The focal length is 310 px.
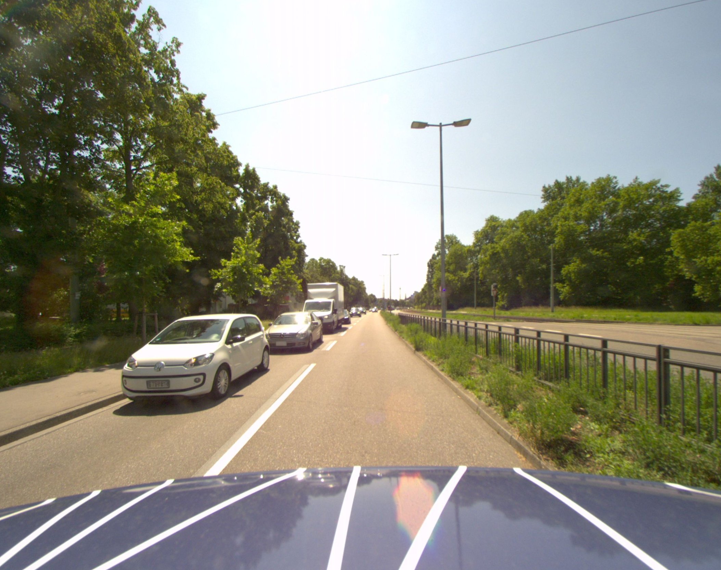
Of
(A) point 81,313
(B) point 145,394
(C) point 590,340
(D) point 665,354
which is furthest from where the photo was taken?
(A) point 81,313

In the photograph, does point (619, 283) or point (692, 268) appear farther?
point (619, 283)

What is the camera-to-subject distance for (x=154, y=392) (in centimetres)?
469

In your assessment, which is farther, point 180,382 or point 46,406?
point 46,406

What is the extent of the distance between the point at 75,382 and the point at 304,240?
124 feet

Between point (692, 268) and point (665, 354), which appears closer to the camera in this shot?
point (665, 354)

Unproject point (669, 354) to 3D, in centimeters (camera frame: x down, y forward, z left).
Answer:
(231, 1020, -1011)

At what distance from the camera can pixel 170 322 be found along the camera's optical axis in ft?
58.4

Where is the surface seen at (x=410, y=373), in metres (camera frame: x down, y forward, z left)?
(2.18, 7.56, -1.21)

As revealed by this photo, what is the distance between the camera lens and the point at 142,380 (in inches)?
187

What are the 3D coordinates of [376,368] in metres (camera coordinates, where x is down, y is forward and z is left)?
(2.27, 8.30, -0.41)

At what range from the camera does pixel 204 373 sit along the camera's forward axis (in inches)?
198

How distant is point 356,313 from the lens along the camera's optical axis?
52.6 meters

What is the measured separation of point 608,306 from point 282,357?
56.0 m

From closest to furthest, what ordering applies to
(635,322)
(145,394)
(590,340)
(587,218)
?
(145,394)
(590,340)
(635,322)
(587,218)

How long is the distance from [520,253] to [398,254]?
34.5 meters

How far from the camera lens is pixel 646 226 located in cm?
5588

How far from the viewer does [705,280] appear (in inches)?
1400

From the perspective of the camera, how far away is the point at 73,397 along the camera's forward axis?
560cm

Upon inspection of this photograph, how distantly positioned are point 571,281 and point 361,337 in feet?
169

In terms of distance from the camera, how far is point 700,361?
9.07m

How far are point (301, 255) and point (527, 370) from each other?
3581 cm

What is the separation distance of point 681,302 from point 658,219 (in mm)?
14007
